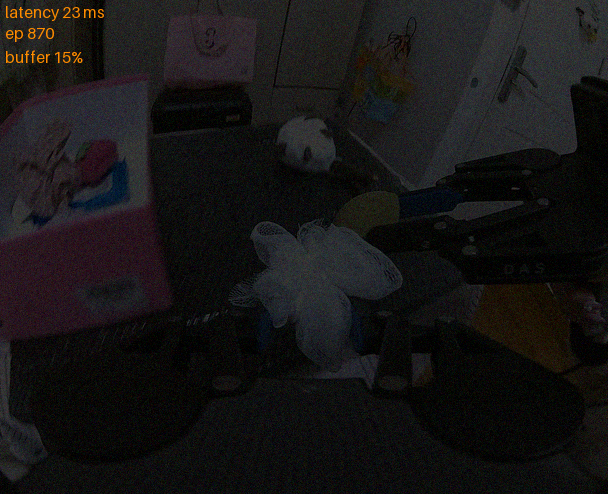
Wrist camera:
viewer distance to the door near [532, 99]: 0.713 meters
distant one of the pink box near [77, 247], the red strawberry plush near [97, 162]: the red strawberry plush
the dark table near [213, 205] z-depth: 0.306 meters
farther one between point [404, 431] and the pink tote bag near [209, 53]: the pink tote bag near [209, 53]
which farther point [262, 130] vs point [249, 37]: point [249, 37]
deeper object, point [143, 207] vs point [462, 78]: point [462, 78]
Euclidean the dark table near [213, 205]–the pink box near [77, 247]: 0.192 meters
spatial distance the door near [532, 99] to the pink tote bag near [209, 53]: 1.180 meters
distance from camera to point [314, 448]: 0.039 meters
